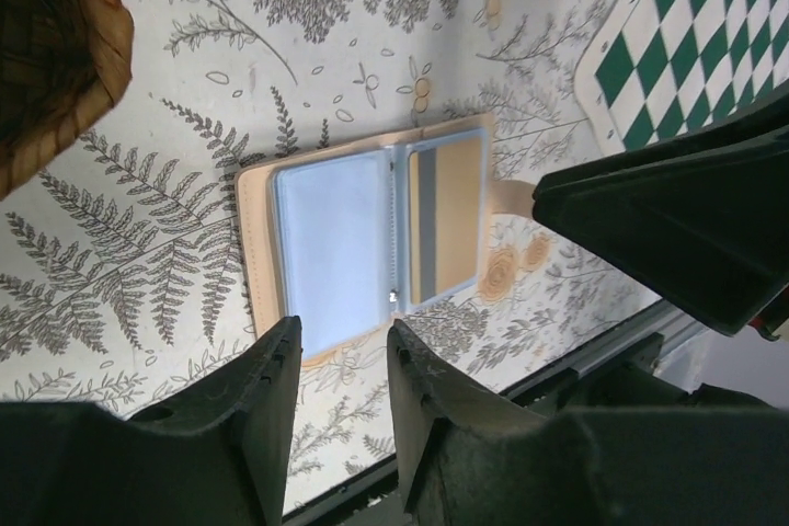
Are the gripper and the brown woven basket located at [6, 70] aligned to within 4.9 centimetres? Nope
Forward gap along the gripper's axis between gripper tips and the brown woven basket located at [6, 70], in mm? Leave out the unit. 50
